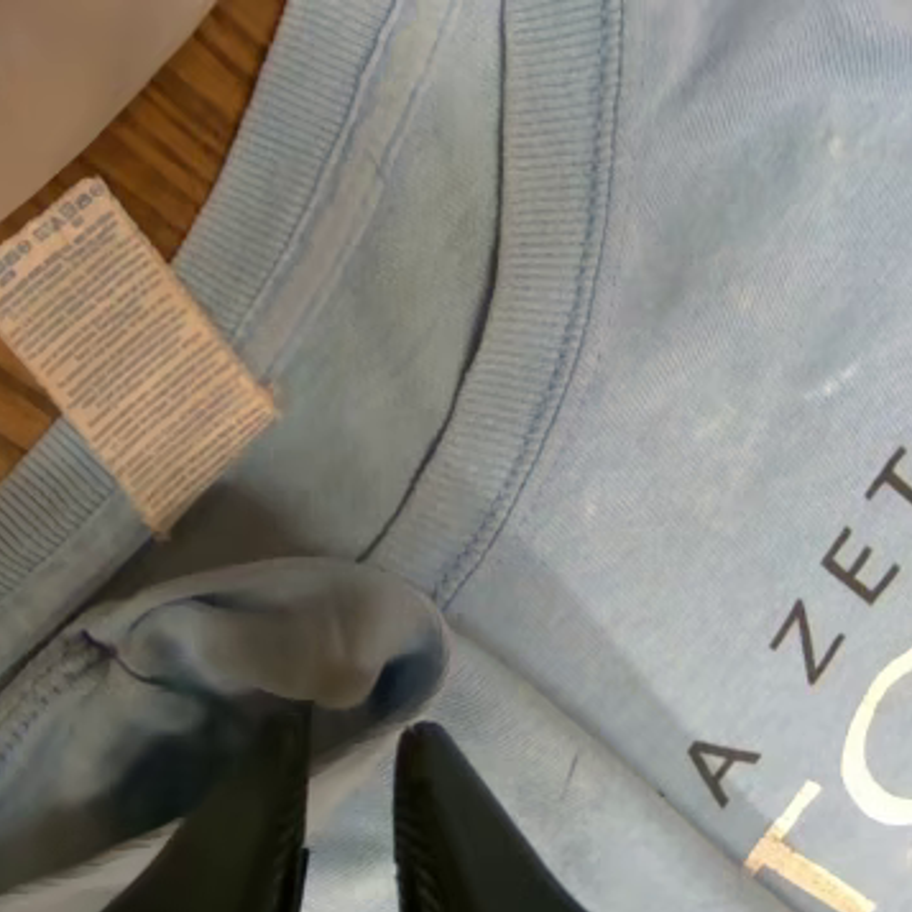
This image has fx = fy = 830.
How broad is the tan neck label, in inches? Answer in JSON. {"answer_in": 1.0}
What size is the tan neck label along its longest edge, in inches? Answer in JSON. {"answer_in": 1.9}
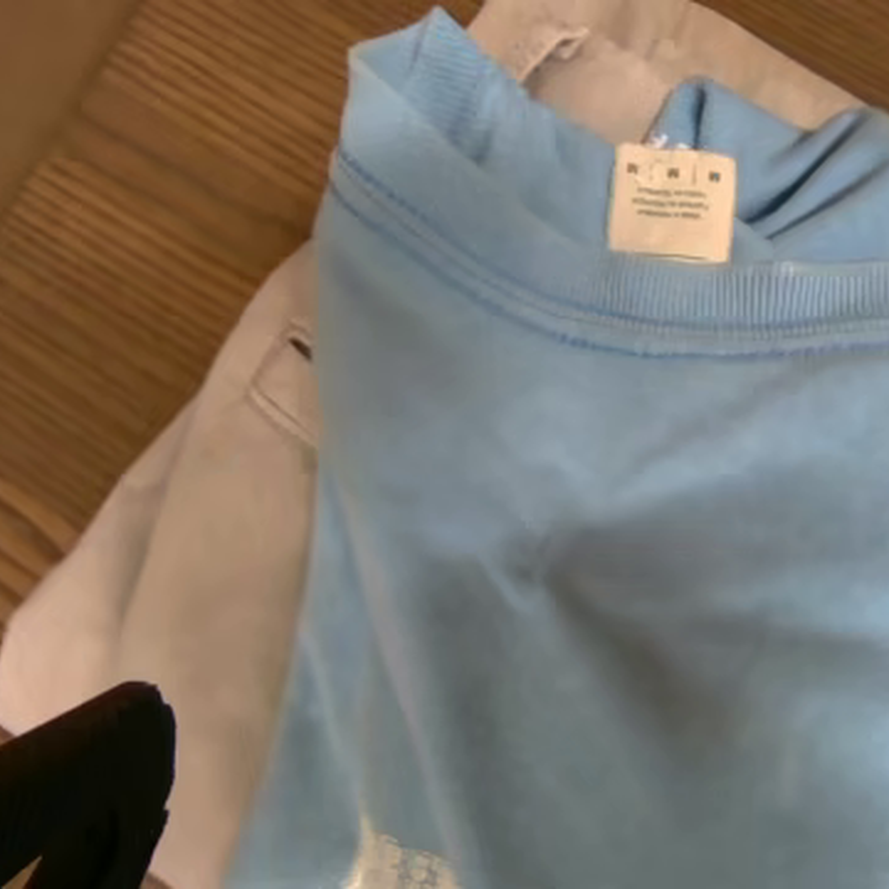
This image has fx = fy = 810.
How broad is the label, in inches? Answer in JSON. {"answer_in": 1.0}
